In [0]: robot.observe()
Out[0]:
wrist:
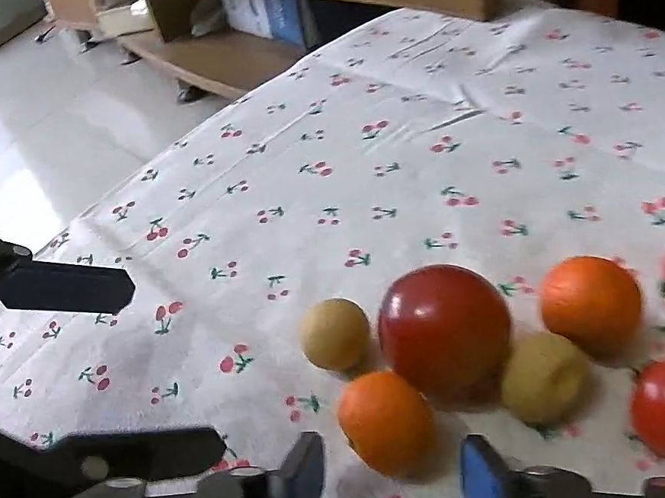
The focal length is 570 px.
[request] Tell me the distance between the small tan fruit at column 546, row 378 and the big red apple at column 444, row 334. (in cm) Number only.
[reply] 3.4
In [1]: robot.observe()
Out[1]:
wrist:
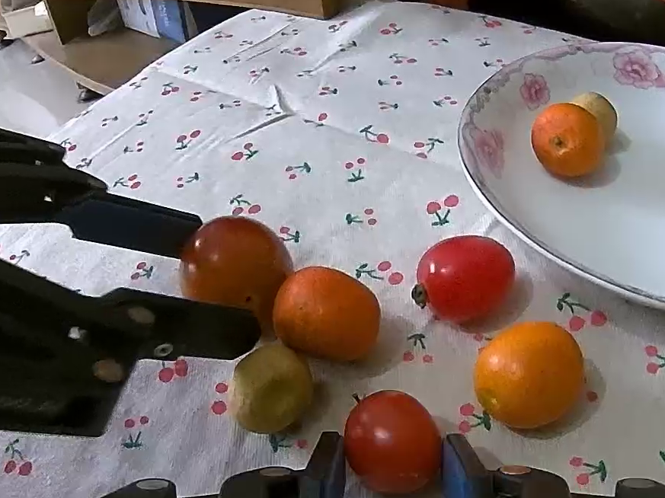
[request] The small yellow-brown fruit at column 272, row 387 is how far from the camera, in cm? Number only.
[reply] 17.1
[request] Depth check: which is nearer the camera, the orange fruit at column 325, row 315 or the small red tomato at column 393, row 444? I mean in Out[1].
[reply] small red tomato
